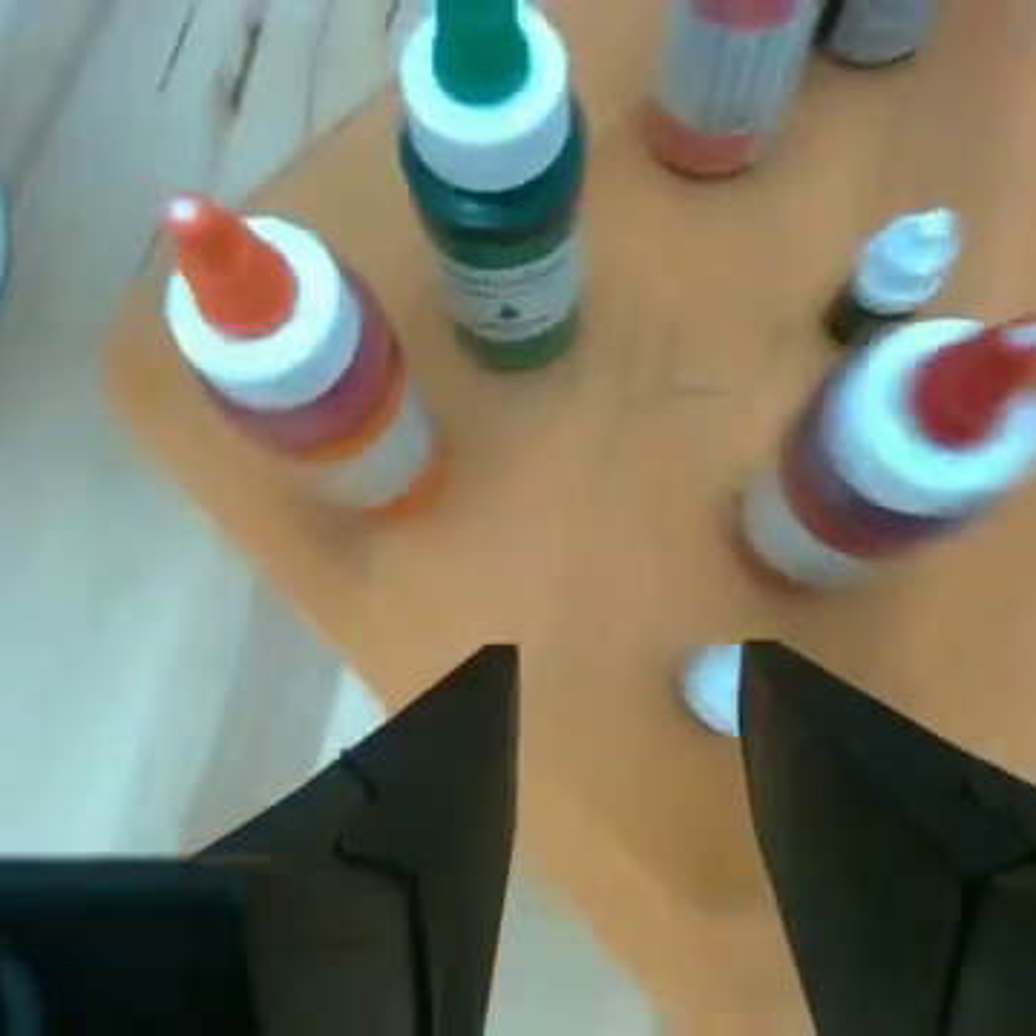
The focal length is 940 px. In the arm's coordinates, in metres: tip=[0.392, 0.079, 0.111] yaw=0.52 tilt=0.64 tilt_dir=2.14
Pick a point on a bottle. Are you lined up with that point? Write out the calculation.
Bottle: pixel (493, 139)
Going straight down, the gripper lands at: (616, 746)
Offset right in the image ≈ -0.019 m
Offset up in the image ≈ 0.087 m
Image right, in the arm's axes = (cos(yaw), sin(yaw)) = (cos(0.52), sin(0.52)) = (0.868, 0.497)
Image up, in the arm's axes = (-sin(yaw), cos(yaw)) = (-0.497, 0.868)
Move = offset right × image right + offset up × image up = -0.019 × (0.868, 0.497) + 0.087 × (-0.497, 0.868) = (-0.060, 0.066) m
New position = tip + move = (0.392, 0.079) + (-0.060, 0.066) = (0.332, 0.145) m
Length of the move = √((-0.060)² + 0.066²) = 0.089 m
Lined up (within 0.02 m)? 0.089 ≥ 0.02, so no
